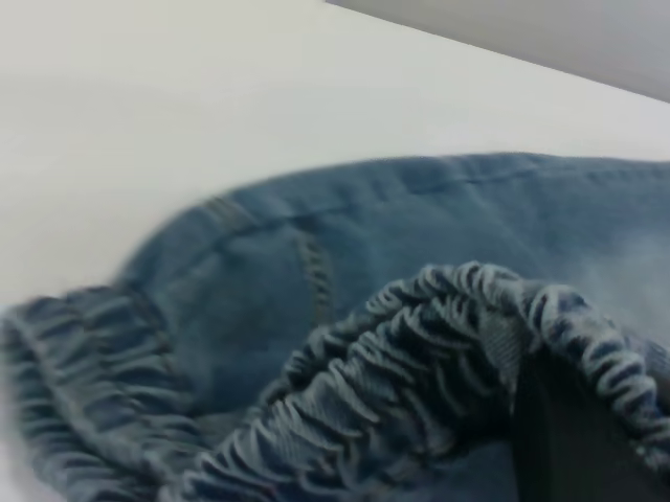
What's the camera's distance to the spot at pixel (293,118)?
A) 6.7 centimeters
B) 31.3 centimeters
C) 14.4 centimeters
B

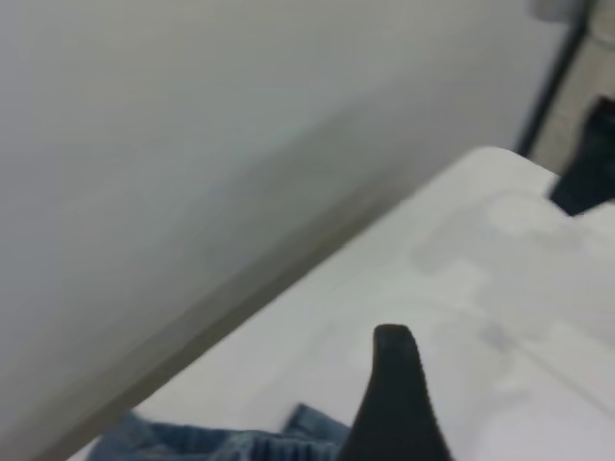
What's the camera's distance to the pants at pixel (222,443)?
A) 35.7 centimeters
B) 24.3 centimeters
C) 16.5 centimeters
A

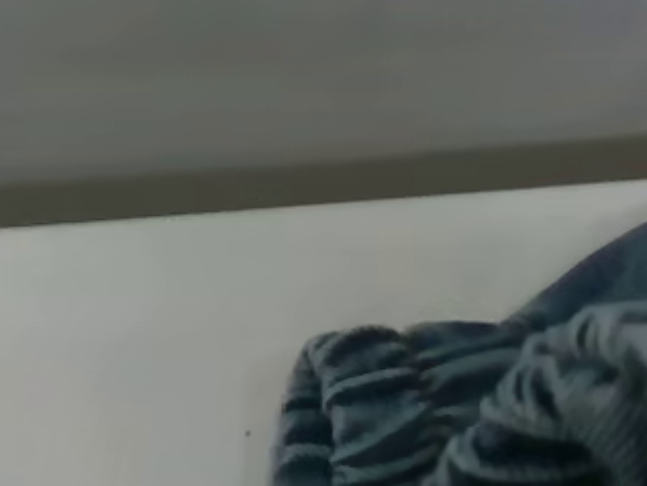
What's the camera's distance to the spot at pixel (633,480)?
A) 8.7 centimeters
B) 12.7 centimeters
B

